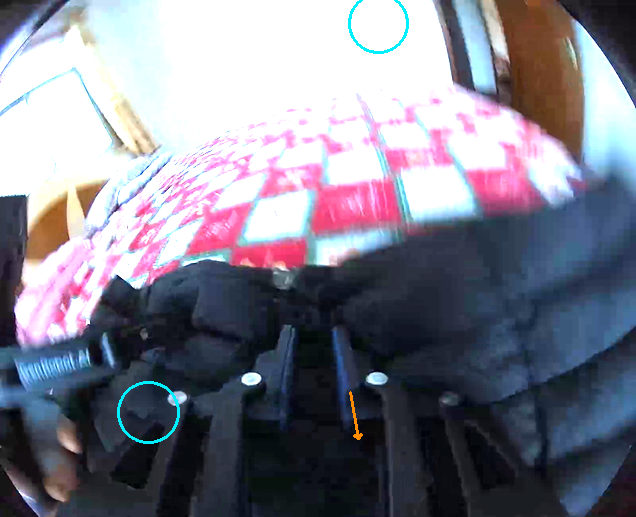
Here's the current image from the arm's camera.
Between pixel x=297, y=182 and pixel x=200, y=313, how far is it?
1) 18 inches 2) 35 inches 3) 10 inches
3
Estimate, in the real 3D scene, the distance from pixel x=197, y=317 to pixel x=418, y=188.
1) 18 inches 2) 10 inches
2
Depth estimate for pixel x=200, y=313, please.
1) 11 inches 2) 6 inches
2
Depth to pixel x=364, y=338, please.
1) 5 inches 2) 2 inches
1
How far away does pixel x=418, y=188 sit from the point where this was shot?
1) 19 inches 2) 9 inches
2
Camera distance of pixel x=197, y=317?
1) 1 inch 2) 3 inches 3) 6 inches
3
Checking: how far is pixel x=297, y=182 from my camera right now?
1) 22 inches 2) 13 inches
2
